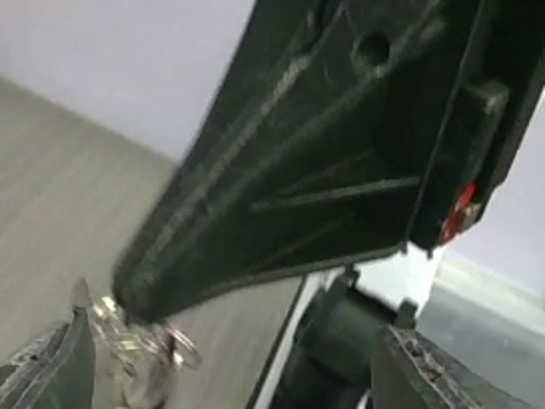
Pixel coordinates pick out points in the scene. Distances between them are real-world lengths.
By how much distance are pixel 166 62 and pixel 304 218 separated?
0.684 m

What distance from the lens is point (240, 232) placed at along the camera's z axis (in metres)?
0.185

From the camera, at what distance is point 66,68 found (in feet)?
2.918

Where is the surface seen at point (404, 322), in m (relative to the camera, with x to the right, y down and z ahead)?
(0.093, 0.083, 0.552)

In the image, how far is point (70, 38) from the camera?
871 mm

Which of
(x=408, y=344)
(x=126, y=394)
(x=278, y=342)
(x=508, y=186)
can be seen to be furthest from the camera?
(x=508, y=186)

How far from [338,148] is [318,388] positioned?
436 mm

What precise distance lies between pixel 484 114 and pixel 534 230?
704mm

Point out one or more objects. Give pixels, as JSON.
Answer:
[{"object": "keyring", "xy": [178, 346]}]

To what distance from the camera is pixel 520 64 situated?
0.190m

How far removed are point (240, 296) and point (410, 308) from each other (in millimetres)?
223

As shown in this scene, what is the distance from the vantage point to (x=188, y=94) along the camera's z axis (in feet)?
2.848

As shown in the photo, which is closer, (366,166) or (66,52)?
(366,166)

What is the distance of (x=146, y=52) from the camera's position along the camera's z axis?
855 millimetres

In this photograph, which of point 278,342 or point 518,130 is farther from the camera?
point 278,342

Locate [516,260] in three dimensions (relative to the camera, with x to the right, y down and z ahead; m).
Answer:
(0.271, 0.063, 0.876)

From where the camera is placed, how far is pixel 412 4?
0.166 m

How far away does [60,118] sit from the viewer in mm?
860
